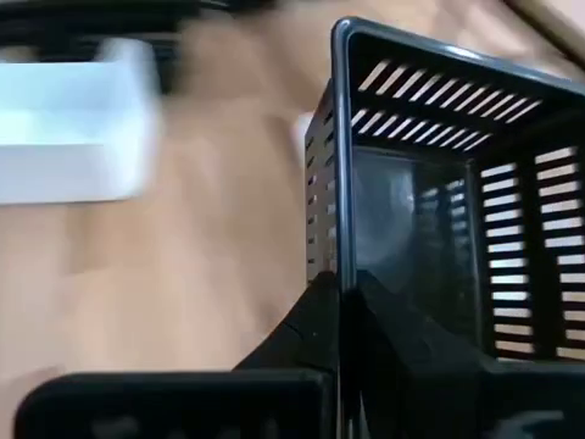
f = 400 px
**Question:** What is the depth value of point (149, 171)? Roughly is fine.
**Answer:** Close to 15 in.

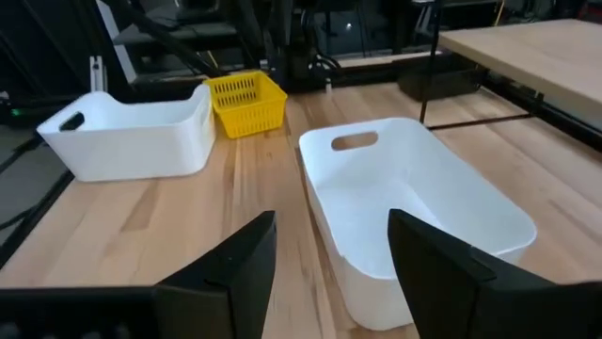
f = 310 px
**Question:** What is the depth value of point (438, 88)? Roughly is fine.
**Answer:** Close to 22 in.

